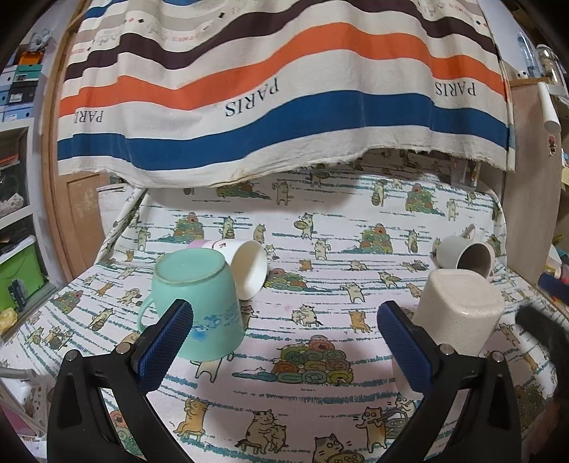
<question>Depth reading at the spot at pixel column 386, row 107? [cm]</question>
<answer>Estimated at 31.8 cm.</answer>
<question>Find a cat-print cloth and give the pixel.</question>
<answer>column 313, row 285</answer>
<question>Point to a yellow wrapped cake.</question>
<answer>I can't find the yellow wrapped cake in this picture.</answer>
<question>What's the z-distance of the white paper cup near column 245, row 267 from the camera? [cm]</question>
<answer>30.9 cm, roughly.</answer>
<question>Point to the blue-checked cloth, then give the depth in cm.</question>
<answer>I don't see a blue-checked cloth.</answer>
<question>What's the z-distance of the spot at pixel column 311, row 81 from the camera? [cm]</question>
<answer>26.7 cm, roughly.</answer>
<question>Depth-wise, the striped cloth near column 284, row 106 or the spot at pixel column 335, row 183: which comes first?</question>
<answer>Looks like the striped cloth near column 284, row 106.</answer>
